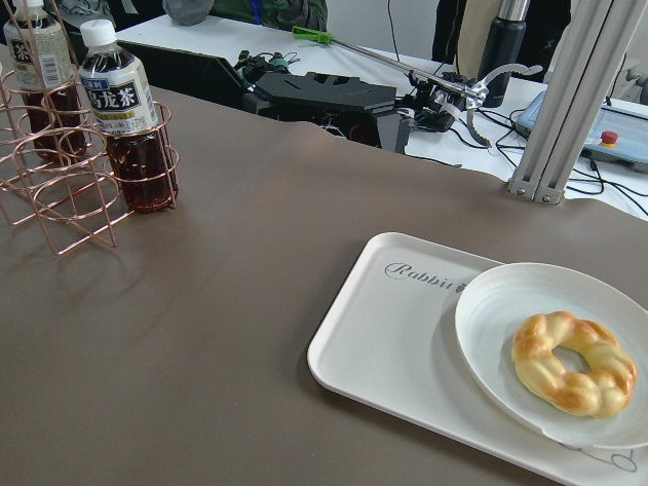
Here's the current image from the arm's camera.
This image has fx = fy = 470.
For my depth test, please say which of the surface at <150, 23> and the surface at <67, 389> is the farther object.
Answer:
surface at <150, 23>
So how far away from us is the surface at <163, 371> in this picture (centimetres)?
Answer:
42.0
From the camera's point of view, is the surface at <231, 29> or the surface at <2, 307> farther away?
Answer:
surface at <231, 29>
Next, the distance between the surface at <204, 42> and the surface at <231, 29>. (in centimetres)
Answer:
14.0
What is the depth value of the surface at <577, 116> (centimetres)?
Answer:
55.4
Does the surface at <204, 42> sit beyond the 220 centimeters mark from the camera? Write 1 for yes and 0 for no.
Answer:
0
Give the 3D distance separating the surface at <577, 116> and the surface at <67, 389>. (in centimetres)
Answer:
60.2
